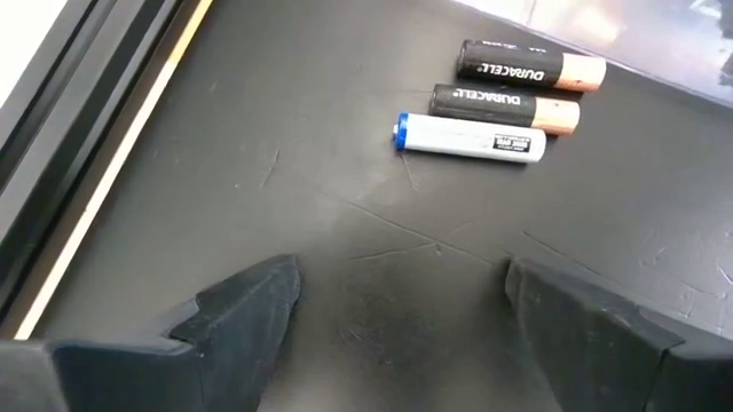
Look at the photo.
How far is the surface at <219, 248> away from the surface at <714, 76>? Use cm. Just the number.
16.2
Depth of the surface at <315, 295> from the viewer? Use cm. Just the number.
10.5
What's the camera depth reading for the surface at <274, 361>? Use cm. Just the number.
9.3
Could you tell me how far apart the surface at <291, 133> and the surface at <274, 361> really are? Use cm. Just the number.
6.4
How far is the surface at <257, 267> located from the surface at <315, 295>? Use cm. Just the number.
2.0
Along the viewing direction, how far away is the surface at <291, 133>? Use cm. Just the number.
11.1
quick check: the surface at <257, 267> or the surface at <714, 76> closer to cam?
surface at <257, 267>
